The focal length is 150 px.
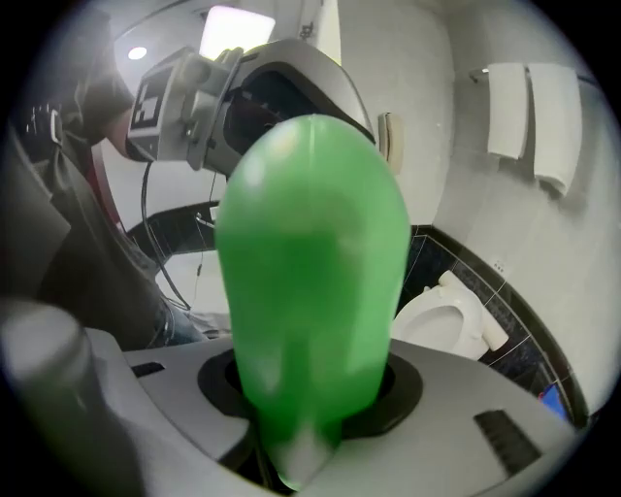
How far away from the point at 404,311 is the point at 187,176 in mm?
1747

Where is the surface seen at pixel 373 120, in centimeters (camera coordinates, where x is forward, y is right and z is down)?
(37.1, 20.5, -44.0)

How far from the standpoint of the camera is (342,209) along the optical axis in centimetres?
4.7

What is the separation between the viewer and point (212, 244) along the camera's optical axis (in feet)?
4.319

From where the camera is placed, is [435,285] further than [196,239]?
No

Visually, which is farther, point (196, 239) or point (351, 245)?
point (196, 239)

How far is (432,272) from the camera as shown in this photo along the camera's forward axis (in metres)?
0.681

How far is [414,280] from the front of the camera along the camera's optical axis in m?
0.817

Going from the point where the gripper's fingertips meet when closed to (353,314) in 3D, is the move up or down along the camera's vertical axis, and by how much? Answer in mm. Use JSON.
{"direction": "up", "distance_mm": 31}

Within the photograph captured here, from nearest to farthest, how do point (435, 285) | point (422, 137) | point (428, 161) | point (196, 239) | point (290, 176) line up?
point (290, 176) < point (422, 137) < point (428, 161) < point (435, 285) < point (196, 239)

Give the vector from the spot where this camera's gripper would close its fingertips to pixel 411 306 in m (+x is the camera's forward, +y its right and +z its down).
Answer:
(0.436, 0.442, 0.182)

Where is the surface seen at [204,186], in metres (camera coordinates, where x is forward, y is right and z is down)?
(1.004, -0.899, -0.547)

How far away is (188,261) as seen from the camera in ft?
4.133

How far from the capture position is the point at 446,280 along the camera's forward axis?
0.537 metres

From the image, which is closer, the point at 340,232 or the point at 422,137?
the point at 340,232

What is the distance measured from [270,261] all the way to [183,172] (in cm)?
150.7

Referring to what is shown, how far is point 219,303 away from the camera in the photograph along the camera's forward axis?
39.32 inches

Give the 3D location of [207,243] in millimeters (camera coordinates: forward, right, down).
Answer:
(1298, -1059, -91)

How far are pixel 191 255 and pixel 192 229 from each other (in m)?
0.320

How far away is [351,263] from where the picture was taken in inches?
1.88

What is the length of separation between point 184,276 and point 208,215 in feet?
2.064

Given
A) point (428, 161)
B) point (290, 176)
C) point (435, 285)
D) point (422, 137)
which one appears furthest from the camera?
point (435, 285)

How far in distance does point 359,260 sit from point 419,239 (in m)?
0.883

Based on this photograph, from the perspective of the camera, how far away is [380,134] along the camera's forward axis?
0.389 metres

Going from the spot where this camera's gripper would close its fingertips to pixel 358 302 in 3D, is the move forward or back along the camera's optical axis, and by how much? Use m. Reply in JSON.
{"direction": "back", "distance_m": 0.057}

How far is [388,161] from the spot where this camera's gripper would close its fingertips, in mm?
538

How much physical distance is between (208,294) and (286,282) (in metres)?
1.351
